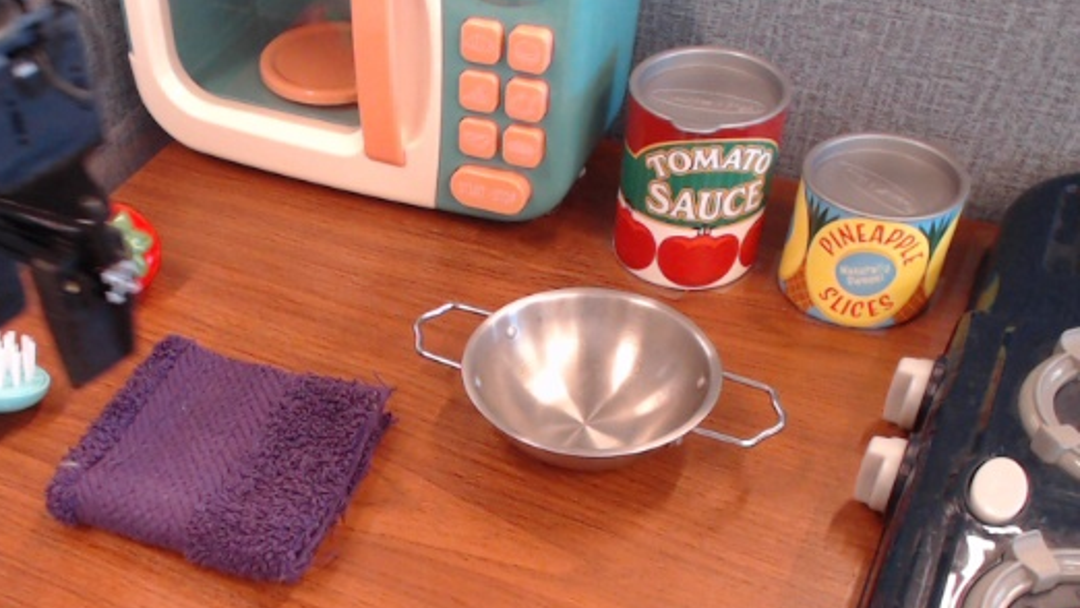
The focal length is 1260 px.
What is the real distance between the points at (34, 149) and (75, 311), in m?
0.050
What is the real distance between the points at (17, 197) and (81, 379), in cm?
6.0
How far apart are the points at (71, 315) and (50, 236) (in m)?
0.029
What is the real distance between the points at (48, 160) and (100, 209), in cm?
3.6
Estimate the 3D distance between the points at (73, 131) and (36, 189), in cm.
2.5
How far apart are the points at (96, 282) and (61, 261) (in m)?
0.012
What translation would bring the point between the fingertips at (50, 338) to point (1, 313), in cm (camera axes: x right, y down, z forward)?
-2.1, -1.0, 1.3
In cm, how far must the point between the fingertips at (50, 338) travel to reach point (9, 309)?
2.7
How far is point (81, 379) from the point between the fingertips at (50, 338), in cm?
3.7
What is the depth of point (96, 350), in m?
0.405
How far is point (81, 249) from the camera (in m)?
0.374
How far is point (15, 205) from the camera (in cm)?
37.1
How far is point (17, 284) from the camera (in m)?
0.444
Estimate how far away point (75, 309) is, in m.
0.380
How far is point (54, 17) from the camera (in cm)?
36.8
